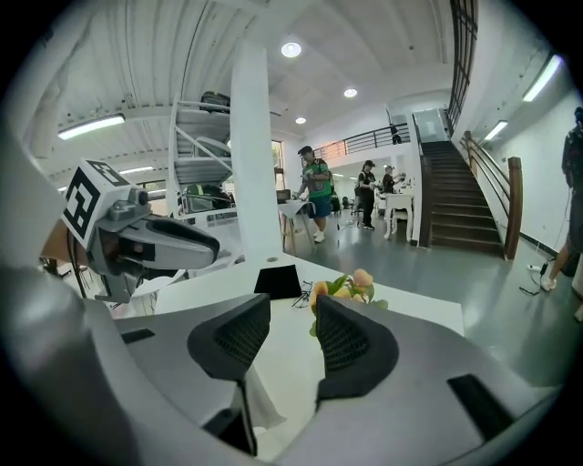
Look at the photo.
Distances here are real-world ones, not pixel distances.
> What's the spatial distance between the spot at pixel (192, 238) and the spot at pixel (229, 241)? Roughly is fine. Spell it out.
One hundred three centimetres.
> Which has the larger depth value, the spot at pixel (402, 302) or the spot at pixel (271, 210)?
The spot at pixel (271, 210).
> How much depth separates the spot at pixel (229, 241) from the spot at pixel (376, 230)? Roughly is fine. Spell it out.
One hundred sixty-six centimetres.
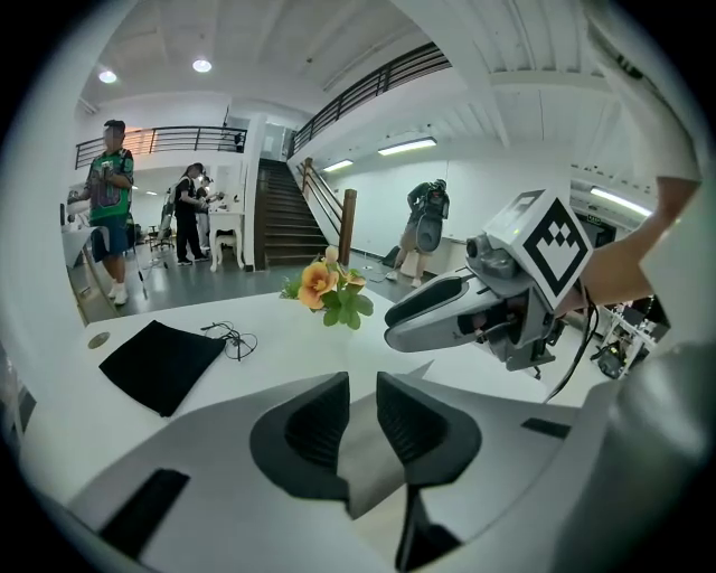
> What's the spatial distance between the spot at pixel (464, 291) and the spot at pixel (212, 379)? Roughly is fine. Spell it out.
Thirty centimetres.
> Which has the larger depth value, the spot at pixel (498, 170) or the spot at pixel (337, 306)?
The spot at pixel (498, 170).
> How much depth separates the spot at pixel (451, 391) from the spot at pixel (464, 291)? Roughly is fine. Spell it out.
Six centimetres.
